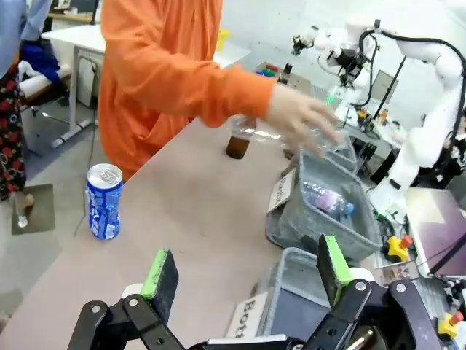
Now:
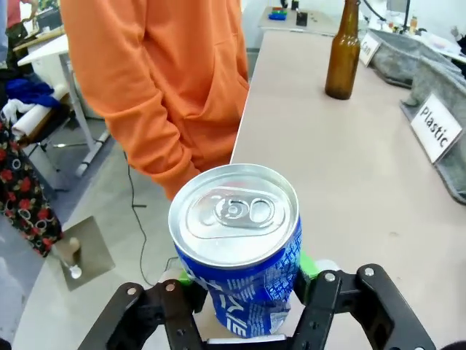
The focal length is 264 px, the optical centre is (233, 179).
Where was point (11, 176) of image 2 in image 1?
[6, 125]
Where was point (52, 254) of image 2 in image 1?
[8, 201]
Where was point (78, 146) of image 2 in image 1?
[61, 123]
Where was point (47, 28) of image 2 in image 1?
[76, 9]
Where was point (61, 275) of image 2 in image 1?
[10, 220]
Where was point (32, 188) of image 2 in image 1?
[17, 142]
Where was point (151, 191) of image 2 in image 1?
hidden
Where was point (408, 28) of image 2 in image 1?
[378, 116]
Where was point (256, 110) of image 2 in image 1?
[172, 147]
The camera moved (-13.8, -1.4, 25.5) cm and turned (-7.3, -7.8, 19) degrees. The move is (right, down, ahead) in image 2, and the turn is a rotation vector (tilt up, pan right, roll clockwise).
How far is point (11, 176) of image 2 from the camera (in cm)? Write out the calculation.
Match in image 1: (6, 125)
Lens distortion: too large to triangulate
Depth by eye ≈ 68.7 cm
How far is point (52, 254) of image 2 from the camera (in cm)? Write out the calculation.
Match in image 1: (8, 201)
Lens distortion: too large to triangulate
Depth by eye ≈ 111.7 cm
